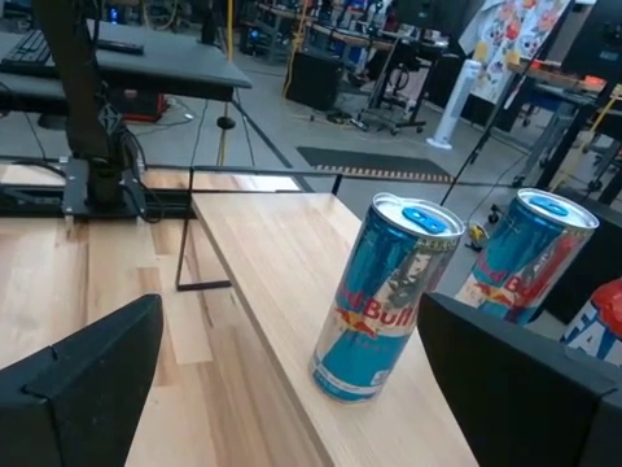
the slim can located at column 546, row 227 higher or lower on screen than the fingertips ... Higher.
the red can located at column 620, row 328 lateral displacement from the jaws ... Right: 19 cm.
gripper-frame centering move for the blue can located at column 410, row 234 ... Right: 7 cm and down: 2 cm.
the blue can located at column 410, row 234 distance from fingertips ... 13 cm.
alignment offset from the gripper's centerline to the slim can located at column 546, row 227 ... Right: 18 cm and down: 4 cm.
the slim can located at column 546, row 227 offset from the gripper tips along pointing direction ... 17 cm.
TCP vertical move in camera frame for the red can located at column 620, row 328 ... Down.
